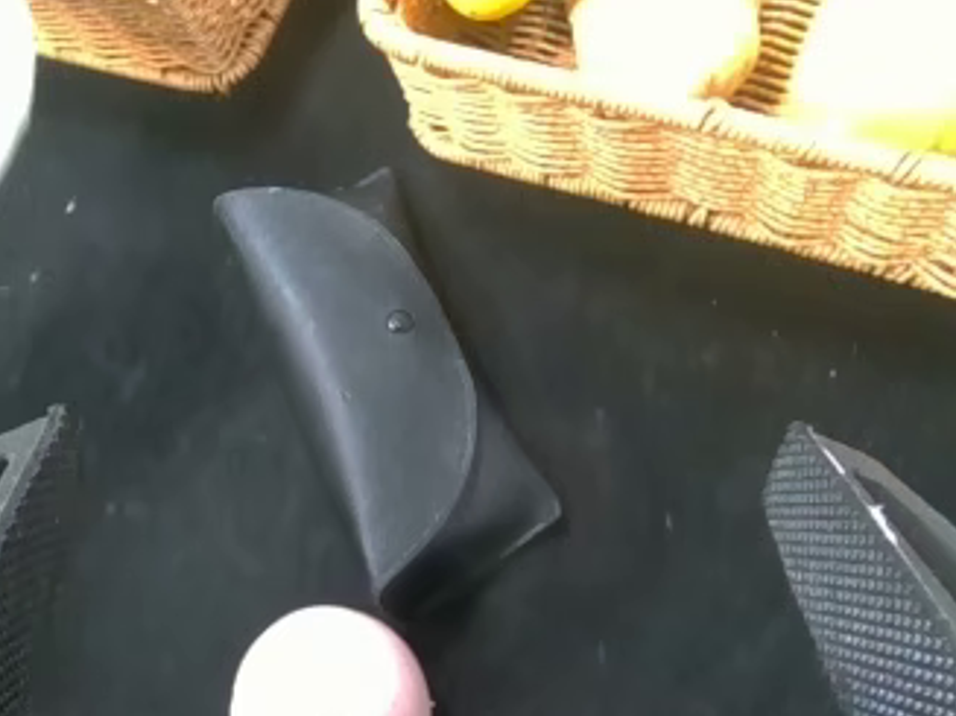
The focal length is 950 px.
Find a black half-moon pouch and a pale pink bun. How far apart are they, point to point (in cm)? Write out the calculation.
Black half-moon pouch: pixel (372, 398), depth ≈ 32.9 cm
Pale pink bun: pixel (331, 714), depth ≈ 29.8 cm
Offset across the image ≈ 10.3 cm
Depth offset = 32.9 - 29.8 = 3.1 cm
Straight-line distance = sqrt(offset across the image^2 + depth offset^2) = sqrt(10.3^2 + 3.1^2) = 10.8 cm
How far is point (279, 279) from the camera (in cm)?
35.3
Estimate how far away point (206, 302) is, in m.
0.41
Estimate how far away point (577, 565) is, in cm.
32.5
